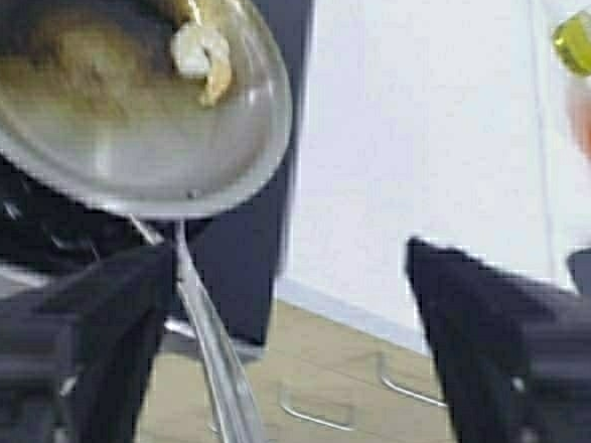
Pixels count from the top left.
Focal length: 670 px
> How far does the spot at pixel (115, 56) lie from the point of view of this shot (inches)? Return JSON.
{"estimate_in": 18}
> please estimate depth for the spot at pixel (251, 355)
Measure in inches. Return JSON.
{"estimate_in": 17}
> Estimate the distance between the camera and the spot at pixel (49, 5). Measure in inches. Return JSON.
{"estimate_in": 17}
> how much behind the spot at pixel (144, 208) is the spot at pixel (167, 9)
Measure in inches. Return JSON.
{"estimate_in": 4}
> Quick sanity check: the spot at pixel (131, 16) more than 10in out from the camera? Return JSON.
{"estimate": true}
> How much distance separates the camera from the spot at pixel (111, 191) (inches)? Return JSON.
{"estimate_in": 15}
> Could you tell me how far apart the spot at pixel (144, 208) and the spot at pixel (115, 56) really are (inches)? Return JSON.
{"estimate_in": 5}
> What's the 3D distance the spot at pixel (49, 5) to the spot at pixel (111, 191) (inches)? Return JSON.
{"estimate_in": 5}
